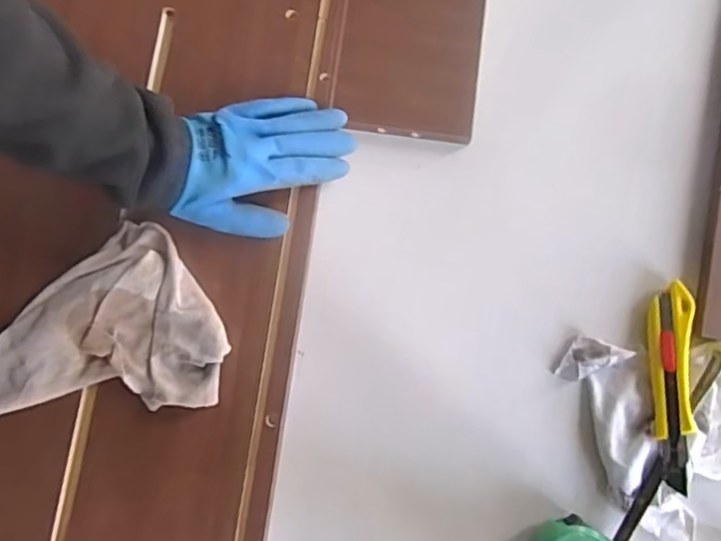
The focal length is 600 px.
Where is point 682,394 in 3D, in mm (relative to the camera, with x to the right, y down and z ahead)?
(271, 104, 506)

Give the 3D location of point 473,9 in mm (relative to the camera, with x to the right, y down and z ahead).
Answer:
(107, -247, 551)

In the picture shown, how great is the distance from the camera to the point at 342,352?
0.541 m

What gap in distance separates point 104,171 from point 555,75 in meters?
0.429

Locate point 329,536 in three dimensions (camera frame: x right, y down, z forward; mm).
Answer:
(-25, 216, 506)

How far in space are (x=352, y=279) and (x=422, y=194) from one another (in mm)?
104

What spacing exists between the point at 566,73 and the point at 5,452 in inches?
25.62

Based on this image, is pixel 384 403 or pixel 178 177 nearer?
pixel 178 177

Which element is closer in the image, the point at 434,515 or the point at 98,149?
the point at 98,149

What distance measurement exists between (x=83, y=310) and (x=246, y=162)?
186mm

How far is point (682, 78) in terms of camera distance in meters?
0.577

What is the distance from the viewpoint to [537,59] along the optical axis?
0.593m

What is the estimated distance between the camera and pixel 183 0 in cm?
57.4

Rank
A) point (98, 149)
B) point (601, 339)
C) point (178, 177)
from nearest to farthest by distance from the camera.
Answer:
point (98, 149)
point (178, 177)
point (601, 339)

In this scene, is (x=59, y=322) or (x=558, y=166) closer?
(x=59, y=322)

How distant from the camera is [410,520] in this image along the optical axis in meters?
0.517

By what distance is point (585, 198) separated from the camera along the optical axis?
55.8cm

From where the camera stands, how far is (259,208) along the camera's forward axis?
51.8 cm

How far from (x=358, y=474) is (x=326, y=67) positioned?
1.197 feet

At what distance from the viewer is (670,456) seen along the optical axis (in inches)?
19.55

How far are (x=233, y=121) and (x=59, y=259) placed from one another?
0.202 metres

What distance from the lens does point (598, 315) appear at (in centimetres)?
53.6

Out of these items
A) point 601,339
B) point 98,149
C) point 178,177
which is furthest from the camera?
point 601,339
